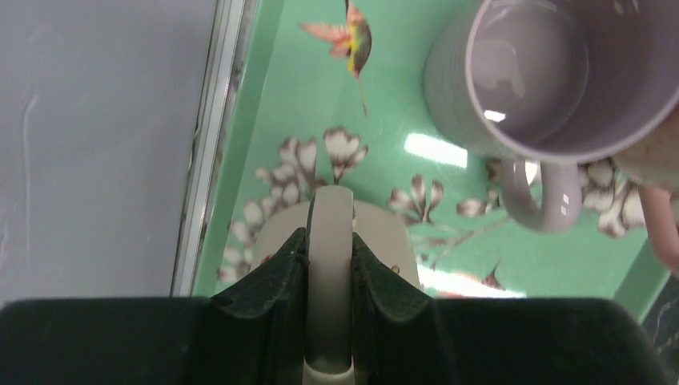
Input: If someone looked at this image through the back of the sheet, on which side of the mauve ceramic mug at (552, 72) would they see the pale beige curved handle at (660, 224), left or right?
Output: left
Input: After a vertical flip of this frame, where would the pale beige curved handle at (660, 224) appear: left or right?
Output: right
